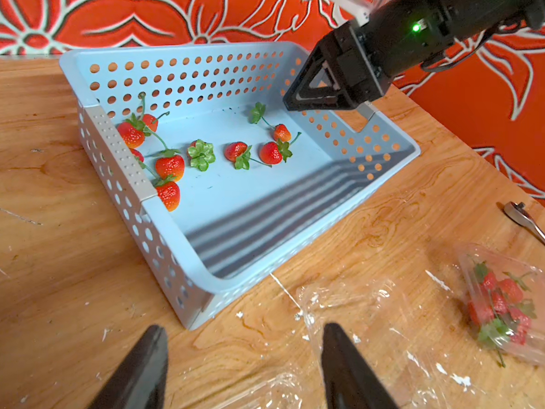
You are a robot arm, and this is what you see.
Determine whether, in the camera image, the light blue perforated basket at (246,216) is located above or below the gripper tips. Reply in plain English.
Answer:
In the camera image, the light blue perforated basket at (246,216) is above the gripper tips.
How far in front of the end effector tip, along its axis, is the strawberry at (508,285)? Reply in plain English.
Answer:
The strawberry at (508,285): 0.158 m.
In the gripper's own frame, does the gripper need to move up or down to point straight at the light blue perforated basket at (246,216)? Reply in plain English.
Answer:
Shift down.
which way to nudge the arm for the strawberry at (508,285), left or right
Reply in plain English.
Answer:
Right.
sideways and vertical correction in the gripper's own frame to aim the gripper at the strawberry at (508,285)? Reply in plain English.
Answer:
Move 0.260 m right and 0.152 m down.
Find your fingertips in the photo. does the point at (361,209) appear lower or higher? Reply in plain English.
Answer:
The point at (361,209) is higher in the photo.
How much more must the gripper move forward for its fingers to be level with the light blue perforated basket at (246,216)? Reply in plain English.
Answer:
0.179 m.
